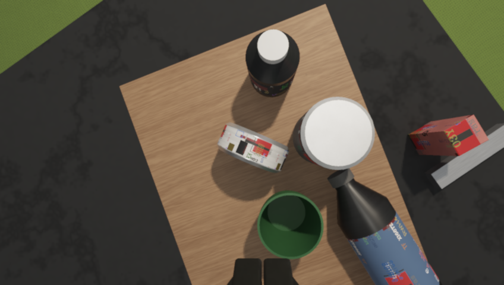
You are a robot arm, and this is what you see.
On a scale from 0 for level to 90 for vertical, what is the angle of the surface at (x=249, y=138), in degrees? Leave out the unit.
7
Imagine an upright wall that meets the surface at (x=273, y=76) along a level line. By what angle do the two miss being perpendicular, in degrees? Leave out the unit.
56
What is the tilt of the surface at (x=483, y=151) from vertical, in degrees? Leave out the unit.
90
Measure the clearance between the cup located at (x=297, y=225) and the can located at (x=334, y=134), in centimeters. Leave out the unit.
3.8
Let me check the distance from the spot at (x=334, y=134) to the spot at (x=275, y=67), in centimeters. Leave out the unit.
9.1
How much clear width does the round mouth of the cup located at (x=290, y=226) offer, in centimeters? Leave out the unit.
6.9
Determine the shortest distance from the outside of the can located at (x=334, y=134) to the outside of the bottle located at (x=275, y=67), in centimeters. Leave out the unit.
4.0
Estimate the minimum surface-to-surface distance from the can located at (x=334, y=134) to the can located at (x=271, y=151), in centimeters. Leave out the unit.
1.1
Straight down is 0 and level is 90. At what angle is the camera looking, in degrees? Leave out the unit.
3
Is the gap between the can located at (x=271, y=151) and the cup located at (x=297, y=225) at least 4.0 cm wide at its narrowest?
No.
